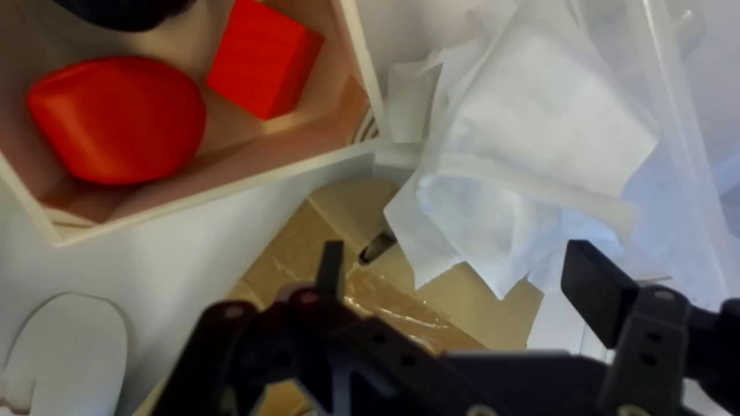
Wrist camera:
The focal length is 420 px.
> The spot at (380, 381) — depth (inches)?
approximately 3.2 in
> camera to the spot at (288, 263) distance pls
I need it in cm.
approximately 20.2 cm
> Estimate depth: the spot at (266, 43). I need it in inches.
approximately 6.1 in
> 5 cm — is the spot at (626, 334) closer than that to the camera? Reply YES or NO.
NO
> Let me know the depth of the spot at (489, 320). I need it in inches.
approximately 8.5 in
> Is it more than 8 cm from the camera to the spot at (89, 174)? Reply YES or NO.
YES
